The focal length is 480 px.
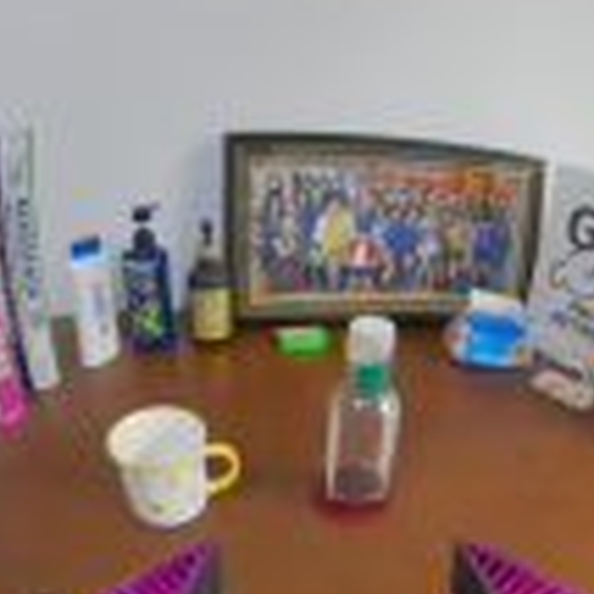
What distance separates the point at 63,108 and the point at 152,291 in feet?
1.329

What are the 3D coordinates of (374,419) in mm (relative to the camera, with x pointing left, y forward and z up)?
(-67, 410, -106)

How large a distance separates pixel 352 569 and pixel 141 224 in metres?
0.572

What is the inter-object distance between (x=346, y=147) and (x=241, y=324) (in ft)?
1.193

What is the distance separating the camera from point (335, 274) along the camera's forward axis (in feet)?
2.846

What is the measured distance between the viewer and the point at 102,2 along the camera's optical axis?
0.708 meters

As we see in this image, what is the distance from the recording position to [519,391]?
0.682 m

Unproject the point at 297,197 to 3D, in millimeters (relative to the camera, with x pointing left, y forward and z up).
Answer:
(2, 834, 175)

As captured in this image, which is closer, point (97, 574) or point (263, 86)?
point (97, 574)

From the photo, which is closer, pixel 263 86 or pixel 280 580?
pixel 280 580

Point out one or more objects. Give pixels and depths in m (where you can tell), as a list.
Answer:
- round wooden table (52, 580): 0.358 m
- water bottle (363, 419)
- cream mug (169, 463)

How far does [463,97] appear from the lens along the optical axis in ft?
2.766

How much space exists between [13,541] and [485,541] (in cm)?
49.4

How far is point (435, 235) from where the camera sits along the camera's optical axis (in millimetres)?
871

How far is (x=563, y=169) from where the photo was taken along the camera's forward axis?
71.8 cm

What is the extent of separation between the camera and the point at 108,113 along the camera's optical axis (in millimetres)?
791

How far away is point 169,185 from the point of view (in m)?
0.854

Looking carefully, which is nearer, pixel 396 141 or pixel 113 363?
pixel 113 363
